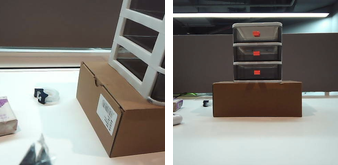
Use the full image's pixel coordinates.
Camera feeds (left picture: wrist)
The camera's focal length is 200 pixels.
[request] How much farther forward along the tool axis is the black clip at (46, 95) than the fingertips in centimetres? Just the number.
[reply] 28.9
